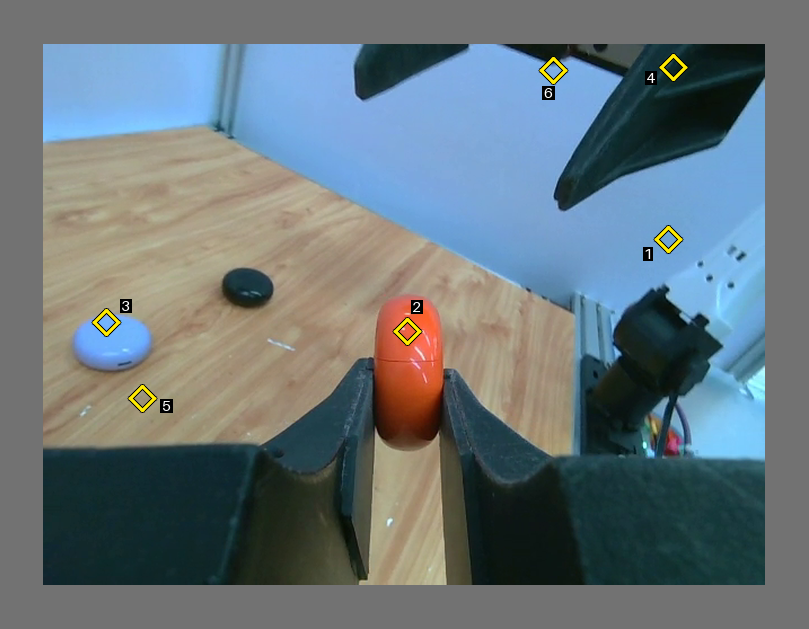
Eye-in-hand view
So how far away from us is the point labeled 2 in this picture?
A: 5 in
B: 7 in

A: 5 in

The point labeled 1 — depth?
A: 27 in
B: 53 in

A: 27 in

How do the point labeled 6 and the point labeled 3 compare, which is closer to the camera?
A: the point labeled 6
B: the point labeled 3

B: the point labeled 3

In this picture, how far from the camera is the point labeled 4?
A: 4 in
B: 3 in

A: 4 in

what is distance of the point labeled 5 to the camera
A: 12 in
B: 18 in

A: 12 in

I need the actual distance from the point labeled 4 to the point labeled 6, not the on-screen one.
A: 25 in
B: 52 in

A: 25 in

